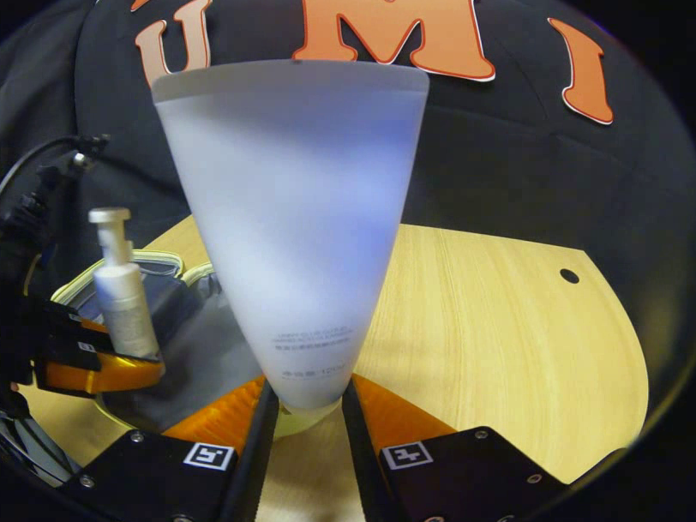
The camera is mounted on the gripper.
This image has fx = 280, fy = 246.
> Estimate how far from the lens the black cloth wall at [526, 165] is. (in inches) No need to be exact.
Looks like 16 in.
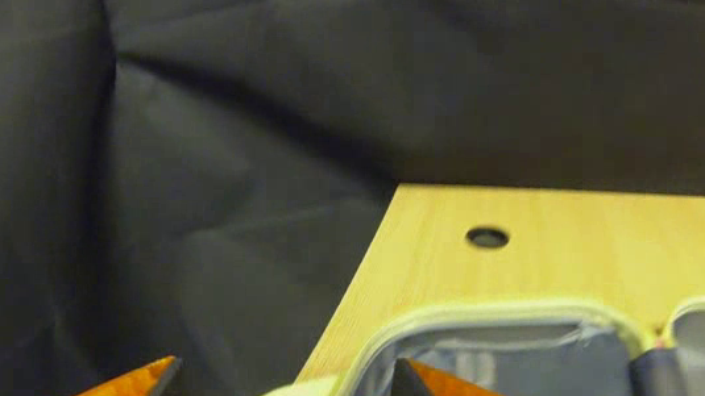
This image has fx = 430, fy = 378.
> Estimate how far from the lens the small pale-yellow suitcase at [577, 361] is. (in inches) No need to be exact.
Looks like 9 in.
